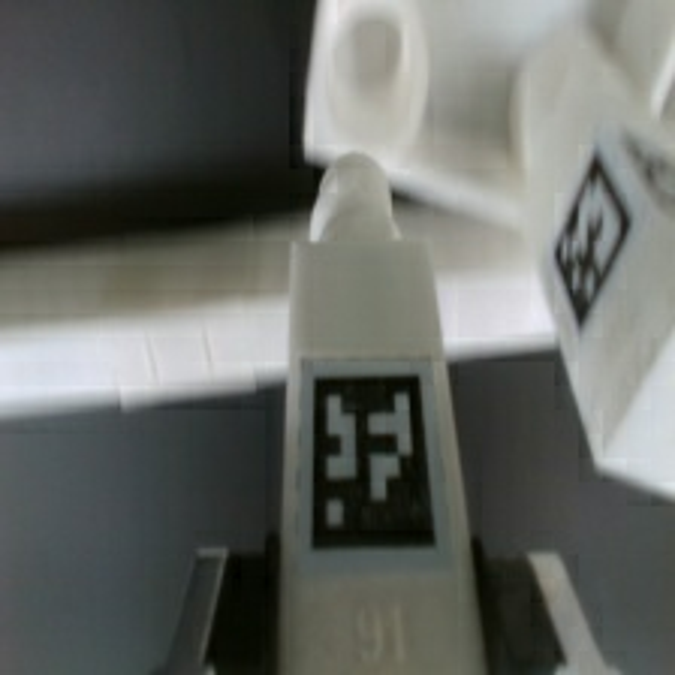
Where along the depth axis is the point at <549, 299>, counting from the camera? Reply in plain English.
Looks like 0.129 m.
When you look at this picture and think about how far things are from the camera, which would you say is nearer, the point at <568, 314> or the point at <200, 293>? Reply in plain English.
The point at <568, 314> is the nearer one.
Camera-wise, the point at <239, 384> or the point at <649, 351>, which is closer? Reply in plain English.
That would be the point at <649, 351>.
Depth of the point at <583, 55> from the viewer? Reply in plain English.
Approximately 0.144 m.
